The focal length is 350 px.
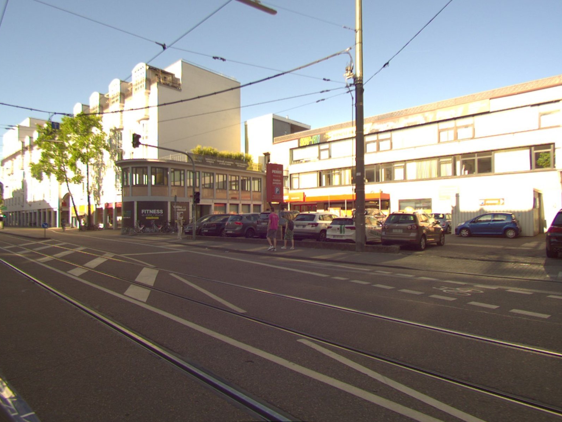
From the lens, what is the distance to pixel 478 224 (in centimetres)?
2100

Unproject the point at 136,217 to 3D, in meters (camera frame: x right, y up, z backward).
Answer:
(-13.11, -0.59, -31.65)

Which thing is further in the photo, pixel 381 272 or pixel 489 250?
pixel 489 250

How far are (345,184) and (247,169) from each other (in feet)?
37.2

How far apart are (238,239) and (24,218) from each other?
77163mm

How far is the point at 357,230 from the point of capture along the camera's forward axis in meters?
14.7

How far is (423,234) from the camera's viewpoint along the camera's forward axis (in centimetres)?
1411

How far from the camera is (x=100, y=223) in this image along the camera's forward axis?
5592 centimetres

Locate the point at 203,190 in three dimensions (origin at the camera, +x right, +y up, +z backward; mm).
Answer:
(-7989, 2097, -35896)

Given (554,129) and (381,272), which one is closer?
(381,272)

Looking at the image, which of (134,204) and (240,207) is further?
(240,207)

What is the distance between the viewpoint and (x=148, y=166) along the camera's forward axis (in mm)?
31646

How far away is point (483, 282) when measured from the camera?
866cm

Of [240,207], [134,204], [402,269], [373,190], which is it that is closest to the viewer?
[402,269]

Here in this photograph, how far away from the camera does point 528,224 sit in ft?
68.7

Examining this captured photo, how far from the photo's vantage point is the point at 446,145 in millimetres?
30323

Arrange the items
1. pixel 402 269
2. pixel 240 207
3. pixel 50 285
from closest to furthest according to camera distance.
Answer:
pixel 50 285, pixel 402 269, pixel 240 207

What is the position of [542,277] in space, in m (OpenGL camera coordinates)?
(6.76, -1.68, -9.15)

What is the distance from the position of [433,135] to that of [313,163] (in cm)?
1352

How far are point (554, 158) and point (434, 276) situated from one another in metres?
23.1

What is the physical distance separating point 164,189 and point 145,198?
180 cm

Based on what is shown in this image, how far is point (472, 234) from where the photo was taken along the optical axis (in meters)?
21.2

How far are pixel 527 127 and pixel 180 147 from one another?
3316 cm
